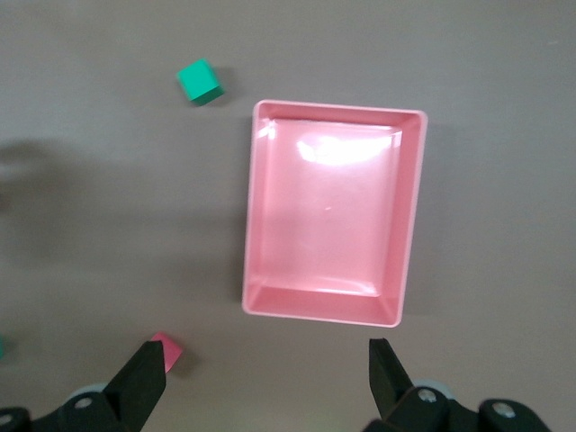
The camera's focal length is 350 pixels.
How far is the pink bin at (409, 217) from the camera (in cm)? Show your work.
Physical span ≈ 24.7 cm
Edges: (247, 205), (414, 220)
Apparent span = √((414 − 247)² + (220 − 205)²) = 168 px
Distance from the camera = focal length × physical span ÷ apparent span = 350 × 24.7 ÷ 168 = 51.5 cm
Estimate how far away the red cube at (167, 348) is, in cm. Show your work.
Physical span ≈ 7.1 cm
Edges: (160, 331), (175, 364)
Apparent span = √((175 − 160)² + (364 − 331)²) = 36 px
Distance from the camera = focal length × physical span ÷ apparent span = 350 × 7.1 ÷ 36 = 69.0 cm
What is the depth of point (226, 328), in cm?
65.4
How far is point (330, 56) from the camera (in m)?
0.572
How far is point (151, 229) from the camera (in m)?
0.637
